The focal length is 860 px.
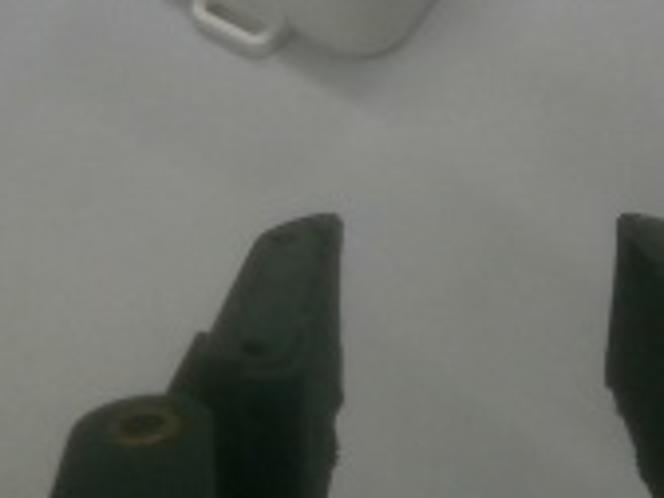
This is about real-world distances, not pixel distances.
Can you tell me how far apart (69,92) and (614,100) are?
0.401 feet

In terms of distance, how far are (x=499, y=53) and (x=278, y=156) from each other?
0.180ft

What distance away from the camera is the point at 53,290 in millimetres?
183

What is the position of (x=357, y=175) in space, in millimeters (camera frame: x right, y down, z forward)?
(6, -16, 184)

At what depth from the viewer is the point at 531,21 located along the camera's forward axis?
192 mm

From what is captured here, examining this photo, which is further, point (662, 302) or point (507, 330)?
point (507, 330)

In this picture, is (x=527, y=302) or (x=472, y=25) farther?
(x=472, y=25)

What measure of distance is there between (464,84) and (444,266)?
0.04 meters

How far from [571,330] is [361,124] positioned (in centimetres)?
6.3

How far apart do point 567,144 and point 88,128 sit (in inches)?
4.15

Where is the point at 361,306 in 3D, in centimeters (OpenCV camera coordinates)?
(0.6, 1.1, 17.4)

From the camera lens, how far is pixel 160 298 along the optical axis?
7.07 inches

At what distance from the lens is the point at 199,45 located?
0.20 m

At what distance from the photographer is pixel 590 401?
162 mm

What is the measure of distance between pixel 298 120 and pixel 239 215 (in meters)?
0.03

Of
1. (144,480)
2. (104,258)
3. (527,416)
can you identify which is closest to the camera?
(144,480)

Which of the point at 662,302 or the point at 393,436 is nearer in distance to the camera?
the point at 662,302

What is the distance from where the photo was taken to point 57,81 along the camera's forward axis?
0.20 metres

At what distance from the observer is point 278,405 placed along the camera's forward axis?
2.86 inches

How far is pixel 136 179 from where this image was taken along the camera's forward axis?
0.622 ft

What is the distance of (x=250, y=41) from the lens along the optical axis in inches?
7.58

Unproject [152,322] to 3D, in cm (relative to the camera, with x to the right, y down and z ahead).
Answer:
(-3.6, 1.5, 17.8)

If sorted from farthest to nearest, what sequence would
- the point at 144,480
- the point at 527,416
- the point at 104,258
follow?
1. the point at 104,258
2. the point at 527,416
3. the point at 144,480
